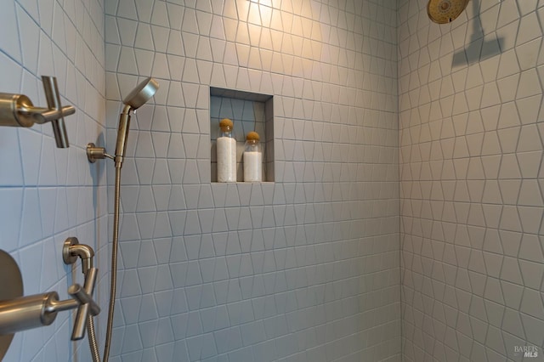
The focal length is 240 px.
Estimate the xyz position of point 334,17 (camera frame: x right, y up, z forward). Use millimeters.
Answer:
(305, 800, 1167)

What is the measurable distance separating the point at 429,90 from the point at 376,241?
2.66 ft

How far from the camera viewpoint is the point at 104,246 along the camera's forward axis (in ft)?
2.55

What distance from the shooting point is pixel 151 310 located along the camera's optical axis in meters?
0.86

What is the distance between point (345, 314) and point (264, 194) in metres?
0.75

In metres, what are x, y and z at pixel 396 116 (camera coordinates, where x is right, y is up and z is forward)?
(0.70, 0.36, 1.34)

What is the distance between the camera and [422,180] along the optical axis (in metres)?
1.22

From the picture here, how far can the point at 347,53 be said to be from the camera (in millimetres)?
1202

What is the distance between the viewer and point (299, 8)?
109cm

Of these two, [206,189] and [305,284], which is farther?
[305,284]

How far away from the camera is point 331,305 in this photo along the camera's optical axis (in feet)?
3.82

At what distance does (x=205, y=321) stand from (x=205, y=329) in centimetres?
3

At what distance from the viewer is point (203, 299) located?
93 centimetres

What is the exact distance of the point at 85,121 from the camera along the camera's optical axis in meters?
0.64

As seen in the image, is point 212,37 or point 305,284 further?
point 305,284

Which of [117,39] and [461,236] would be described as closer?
[117,39]

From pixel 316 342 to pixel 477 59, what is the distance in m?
1.43

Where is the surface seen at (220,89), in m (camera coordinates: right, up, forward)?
(-0.21, 0.37, 0.97)

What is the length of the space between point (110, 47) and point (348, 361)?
5.57ft

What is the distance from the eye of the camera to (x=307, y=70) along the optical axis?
3.64ft

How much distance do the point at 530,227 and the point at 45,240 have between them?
1407 mm
